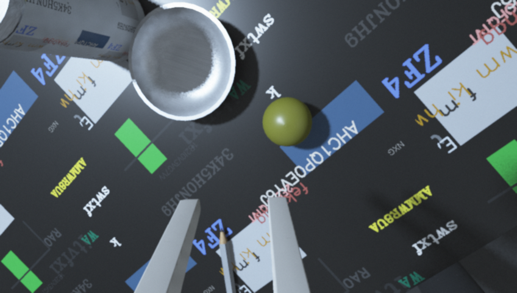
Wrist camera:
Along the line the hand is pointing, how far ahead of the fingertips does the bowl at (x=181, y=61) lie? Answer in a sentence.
The remaining forward travel before the fingers are even with the bowl is 173 mm.
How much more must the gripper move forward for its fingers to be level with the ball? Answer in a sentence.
Counting only the direction the gripper points, the ball is ahead of the jaw tips by 110 mm.
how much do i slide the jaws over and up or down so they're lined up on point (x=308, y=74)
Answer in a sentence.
The in-plane displacement between the gripper axis and point (x=308, y=74) amounts to 55 mm to the right and 21 mm up.
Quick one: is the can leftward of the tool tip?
yes
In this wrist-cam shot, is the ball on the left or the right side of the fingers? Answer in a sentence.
Relative to the end effector, the ball falls on the right.
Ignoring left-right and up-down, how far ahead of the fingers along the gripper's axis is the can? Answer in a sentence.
Along the gripper's pointing direction, the can lies ahead of the fingertips by 104 mm.
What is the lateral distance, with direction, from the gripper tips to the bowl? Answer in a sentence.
The TCP must translate sideways to align with the bowl, by 57 mm to the left.
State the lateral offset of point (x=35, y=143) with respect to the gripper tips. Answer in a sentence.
The side-to-side move that centers the gripper on point (x=35, y=143) is 227 mm to the left.
